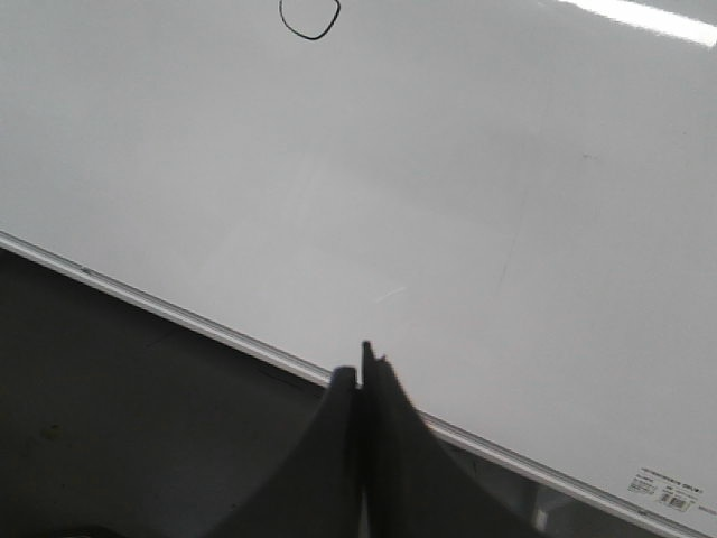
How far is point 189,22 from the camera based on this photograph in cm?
39.8

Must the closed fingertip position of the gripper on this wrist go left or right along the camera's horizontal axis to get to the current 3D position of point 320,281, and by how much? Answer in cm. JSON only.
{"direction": "left", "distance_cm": 3.1}

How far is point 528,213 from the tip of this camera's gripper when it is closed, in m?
0.292

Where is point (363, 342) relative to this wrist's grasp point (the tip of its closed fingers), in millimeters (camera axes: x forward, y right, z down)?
(331, 4, 38)

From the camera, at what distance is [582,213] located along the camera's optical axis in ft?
1.203

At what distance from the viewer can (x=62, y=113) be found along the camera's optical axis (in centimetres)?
46.3

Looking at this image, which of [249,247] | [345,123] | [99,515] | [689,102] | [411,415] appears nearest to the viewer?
[411,415]

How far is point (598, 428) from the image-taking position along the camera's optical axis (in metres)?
0.424

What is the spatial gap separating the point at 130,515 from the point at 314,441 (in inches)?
44.90

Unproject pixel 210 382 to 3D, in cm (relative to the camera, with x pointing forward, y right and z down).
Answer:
(117.7, -30.8, 26.9)

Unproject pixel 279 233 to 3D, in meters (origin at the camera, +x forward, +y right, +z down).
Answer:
(0.443, -0.061, -0.018)

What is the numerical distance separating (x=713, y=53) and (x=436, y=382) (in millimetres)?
292

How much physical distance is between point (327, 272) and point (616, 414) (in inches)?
9.56

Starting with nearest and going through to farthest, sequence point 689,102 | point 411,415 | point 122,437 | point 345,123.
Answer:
point 411,415, point 689,102, point 345,123, point 122,437

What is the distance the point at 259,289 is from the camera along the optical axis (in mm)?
471

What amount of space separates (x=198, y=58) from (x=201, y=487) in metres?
0.914

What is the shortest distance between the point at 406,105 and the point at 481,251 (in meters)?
0.116

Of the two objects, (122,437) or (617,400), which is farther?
(122,437)

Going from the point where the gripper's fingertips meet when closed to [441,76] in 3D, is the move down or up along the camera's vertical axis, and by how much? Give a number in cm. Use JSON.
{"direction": "up", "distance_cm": 14.8}

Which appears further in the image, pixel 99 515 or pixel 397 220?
pixel 99 515

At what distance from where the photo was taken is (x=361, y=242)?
42.4 cm

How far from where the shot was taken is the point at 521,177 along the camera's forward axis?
36.9 cm

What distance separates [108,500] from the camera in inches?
41.41

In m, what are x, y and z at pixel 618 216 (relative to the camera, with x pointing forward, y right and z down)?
(0.361, 0.171, -0.025)

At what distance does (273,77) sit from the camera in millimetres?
394

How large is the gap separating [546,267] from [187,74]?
0.297m

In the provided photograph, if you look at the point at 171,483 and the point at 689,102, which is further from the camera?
the point at 171,483
